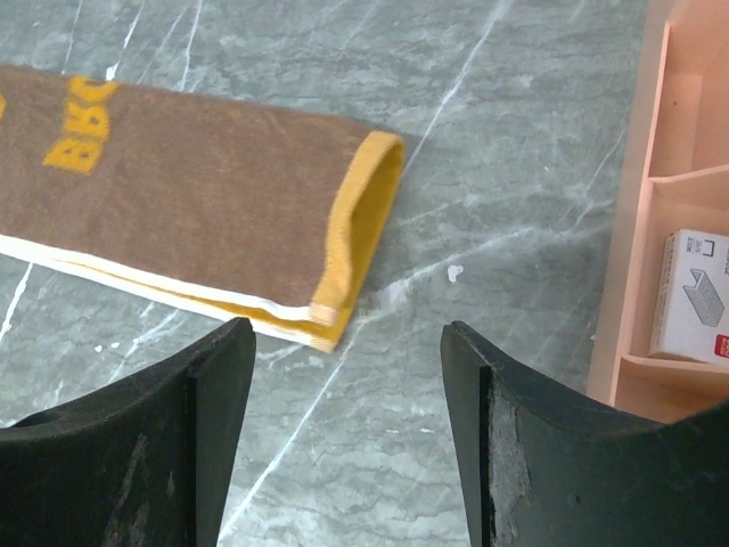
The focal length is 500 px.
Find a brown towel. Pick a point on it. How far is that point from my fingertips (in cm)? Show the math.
Where the fingertips would meet: at (346, 333), depth ≈ 14.9 cm
Brown towel: at (206, 202), depth ≈ 29.6 cm
Forward = object depth − fingertip depth = 29.6 − 14.9 = 14.7 cm
Right of the fingertips ≈ -8.9 cm
Down from the fingertips ≈ -6.0 cm
Distance = √(forward² + right² + down²) = √(14.7² + (-8.9)² + (-6.0)²) = 18.2 cm
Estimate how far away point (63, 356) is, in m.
0.289
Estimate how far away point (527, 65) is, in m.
0.285
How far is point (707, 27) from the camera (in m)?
0.221
